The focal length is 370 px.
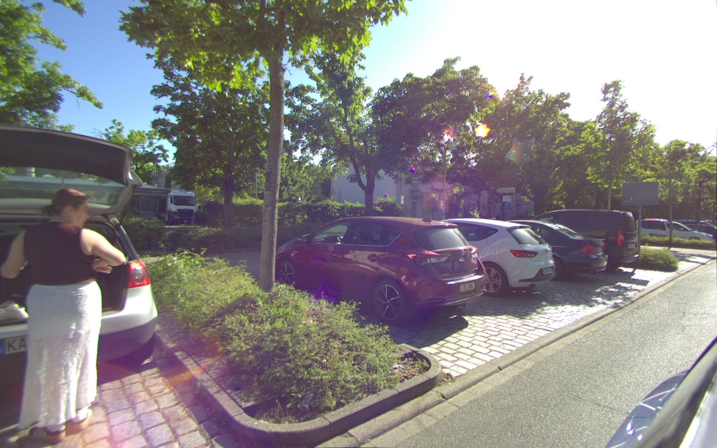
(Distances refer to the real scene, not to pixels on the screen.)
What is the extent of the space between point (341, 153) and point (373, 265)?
39.1 feet

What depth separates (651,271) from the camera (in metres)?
10.9

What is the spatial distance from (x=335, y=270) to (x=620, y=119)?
12205 mm

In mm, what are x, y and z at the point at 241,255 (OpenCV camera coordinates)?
(-3329, 1016, 10947)

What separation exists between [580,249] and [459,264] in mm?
5343

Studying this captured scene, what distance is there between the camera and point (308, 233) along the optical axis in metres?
6.66

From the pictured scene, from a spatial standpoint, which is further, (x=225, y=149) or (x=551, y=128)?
(x=551, y=128)

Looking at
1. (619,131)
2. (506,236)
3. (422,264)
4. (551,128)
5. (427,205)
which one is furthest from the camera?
(427,205)

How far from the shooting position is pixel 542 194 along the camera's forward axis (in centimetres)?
3206

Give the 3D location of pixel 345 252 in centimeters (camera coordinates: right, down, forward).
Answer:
(-13, 50, 589)

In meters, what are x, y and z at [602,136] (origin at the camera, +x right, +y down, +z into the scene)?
(9.34, -3.00, 13.93)

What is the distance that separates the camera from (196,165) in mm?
14187

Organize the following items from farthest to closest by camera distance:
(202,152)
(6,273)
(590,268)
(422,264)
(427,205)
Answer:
(427,205) > (202,152) > (590,268) > (422,264) > (6,273)

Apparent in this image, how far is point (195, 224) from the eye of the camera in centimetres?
1339

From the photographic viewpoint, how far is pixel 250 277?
788 cm

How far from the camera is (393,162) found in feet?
56.7

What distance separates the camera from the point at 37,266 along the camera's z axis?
8.12 feet

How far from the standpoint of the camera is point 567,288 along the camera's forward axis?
8.15 meters

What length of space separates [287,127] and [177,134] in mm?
11336

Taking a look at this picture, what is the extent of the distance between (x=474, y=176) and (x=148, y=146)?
2357 cm

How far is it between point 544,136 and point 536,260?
26862mm

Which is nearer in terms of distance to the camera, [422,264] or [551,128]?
[422,264]

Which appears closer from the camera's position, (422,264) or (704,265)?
(422,264)
